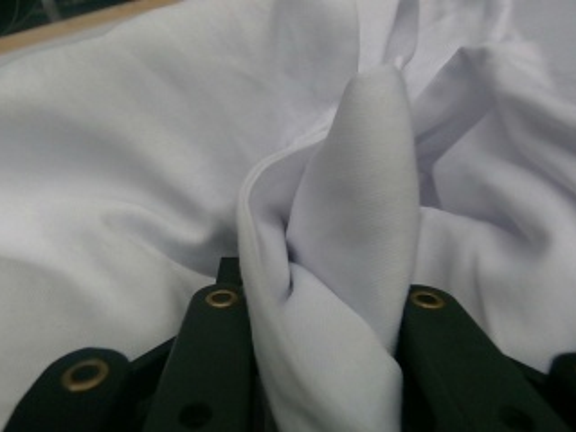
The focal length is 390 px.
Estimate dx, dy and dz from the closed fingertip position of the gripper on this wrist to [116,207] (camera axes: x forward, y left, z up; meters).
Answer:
(0.058, 0.080, 0.011)

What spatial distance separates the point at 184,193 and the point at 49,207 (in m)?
0.062

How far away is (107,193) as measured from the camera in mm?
178

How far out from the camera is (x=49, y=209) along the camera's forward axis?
0.562ft

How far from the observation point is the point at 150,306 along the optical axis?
0.145 m

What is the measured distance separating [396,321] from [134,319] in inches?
4.02

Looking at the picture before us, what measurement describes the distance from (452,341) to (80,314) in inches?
5.18

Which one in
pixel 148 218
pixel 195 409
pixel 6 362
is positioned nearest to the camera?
pixel 195 409

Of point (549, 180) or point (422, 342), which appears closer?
point (422, 342)

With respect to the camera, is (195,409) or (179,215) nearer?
(195,409)

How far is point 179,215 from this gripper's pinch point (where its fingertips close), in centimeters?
8.1

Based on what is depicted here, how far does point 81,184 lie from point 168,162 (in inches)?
1.66

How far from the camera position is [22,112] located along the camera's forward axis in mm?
172

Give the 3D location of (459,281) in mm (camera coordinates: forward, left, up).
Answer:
(159, -68, -26)

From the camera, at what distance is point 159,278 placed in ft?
0.517

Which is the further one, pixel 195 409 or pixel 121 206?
pixel 121 206

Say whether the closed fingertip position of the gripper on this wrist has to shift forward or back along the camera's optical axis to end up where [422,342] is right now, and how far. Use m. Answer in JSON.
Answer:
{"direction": "back", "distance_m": 0.049}

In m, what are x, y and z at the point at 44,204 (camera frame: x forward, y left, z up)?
(0.173, 0.113, 0.005)

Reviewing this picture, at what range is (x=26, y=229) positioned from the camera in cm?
16.5

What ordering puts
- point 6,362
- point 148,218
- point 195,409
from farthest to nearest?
point 148,218, point 6,362, point 195,409

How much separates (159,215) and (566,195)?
177 mm

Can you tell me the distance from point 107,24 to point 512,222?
0.298 meters

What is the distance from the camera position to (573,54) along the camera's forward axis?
26.1 centimetres

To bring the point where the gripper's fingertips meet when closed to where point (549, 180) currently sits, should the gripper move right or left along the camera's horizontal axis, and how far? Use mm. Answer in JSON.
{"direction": "right", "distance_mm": 112}

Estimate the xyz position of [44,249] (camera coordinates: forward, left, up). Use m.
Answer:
(0.160, 0.105, -0.014)

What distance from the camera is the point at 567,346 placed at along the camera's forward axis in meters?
0.132

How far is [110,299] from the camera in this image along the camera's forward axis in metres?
0.147
